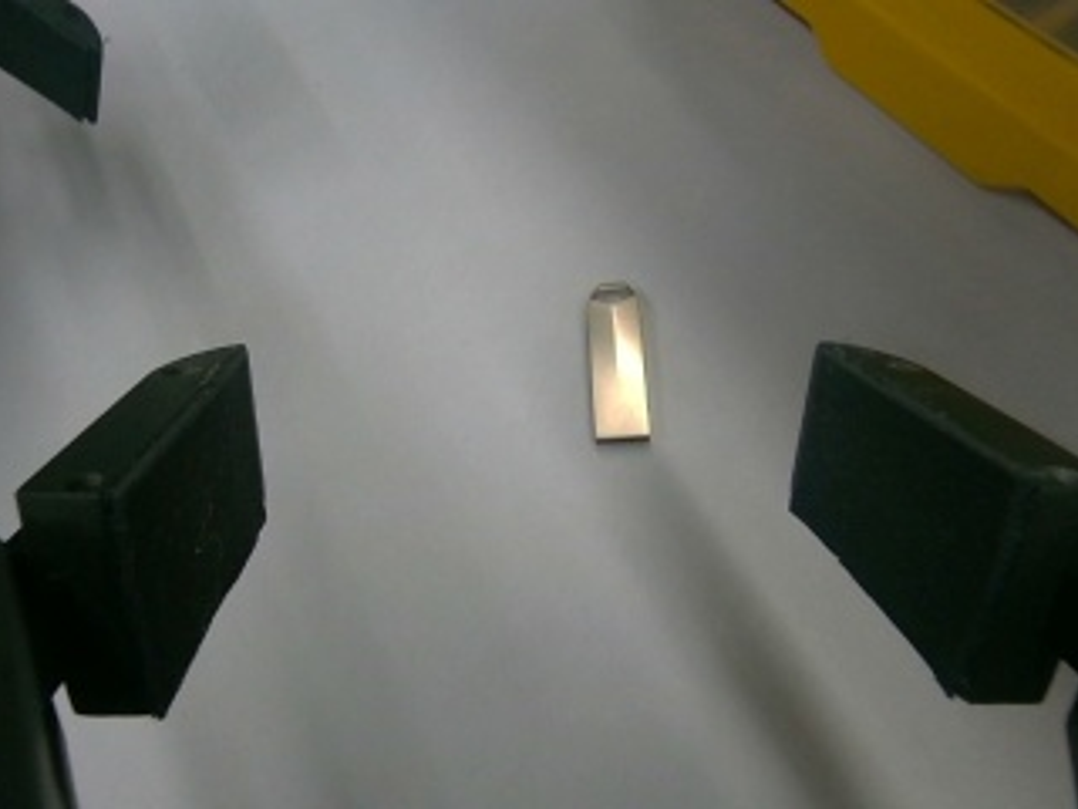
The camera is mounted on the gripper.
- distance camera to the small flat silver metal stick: 16.7 cm
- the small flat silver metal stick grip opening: 1.2 cm
